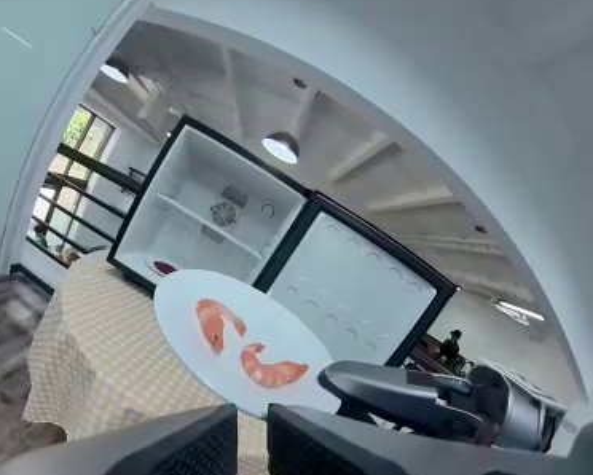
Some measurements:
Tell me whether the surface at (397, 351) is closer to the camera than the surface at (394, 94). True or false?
true
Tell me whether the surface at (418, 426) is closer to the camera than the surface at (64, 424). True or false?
true
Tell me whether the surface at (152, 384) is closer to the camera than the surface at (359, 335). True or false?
true
